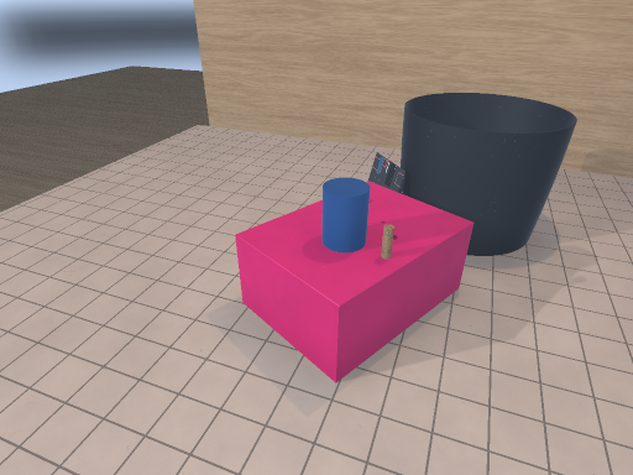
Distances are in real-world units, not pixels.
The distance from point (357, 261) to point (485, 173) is 0.182 metres.
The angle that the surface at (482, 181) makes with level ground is 87°.
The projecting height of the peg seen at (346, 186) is 0.050 metres.
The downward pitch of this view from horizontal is 31°.
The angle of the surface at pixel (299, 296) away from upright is 0°.
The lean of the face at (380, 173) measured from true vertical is 14°.
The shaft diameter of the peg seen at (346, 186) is 0.037 metres.
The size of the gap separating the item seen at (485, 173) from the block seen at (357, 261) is 0.041 metres.
